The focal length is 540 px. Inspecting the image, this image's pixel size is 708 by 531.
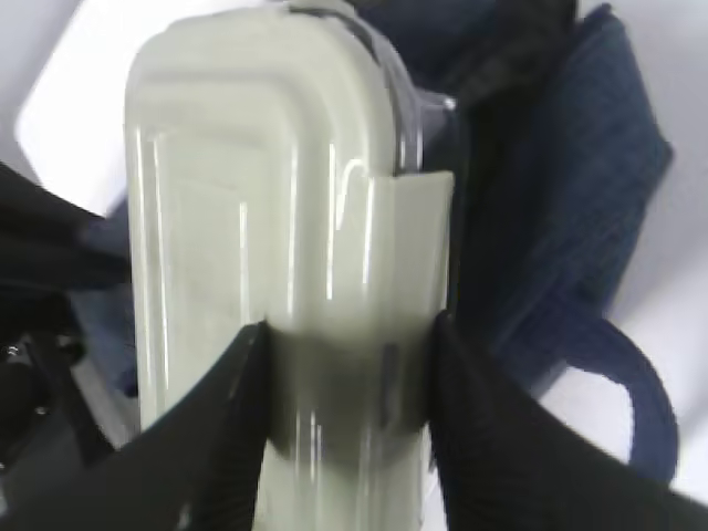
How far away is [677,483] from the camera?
26.9 centimetres

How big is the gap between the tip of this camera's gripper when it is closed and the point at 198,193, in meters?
0.058

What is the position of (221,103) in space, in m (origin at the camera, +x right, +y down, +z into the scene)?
(-0.031, -0.032, 0.124)

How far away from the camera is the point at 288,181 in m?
0.108

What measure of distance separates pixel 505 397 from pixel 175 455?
4.9 centimetres

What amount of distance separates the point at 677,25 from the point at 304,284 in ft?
0.945

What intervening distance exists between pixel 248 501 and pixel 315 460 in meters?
0.028

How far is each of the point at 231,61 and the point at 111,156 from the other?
1.536ft

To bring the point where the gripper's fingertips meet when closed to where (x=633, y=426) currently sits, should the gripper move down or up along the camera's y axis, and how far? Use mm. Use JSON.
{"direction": "down", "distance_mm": 67}

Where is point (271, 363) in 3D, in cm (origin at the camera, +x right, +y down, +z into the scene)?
(-1.8, 2.5, 11.4)

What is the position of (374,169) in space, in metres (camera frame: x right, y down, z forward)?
(0.003, -0.014, 0.102)

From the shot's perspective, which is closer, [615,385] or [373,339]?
[373,339]

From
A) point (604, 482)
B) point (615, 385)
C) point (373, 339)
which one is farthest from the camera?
point (615, 385)

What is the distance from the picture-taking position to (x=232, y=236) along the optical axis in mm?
129

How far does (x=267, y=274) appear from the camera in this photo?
0.389 ft

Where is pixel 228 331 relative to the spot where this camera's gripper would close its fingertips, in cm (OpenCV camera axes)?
(-3.1, -0.4, 1.6)

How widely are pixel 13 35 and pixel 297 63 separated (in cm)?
64.0

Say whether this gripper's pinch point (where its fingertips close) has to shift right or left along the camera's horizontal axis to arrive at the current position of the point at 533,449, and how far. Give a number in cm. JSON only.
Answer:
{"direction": "right", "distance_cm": 2.5}

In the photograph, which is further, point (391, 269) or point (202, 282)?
point (202, 282)

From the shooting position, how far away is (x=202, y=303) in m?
0.145

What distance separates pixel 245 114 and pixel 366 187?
0.115 feet

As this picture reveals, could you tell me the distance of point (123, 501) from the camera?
6.0cm

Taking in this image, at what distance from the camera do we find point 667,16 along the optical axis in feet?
0.973

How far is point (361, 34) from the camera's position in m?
0.108

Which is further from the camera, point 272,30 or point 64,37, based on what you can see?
point 64,37

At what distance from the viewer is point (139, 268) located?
169mm

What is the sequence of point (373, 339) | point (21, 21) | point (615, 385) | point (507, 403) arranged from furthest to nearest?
point (21, 21)
point (615, 385)
point (373, 339)
point (507, 403)
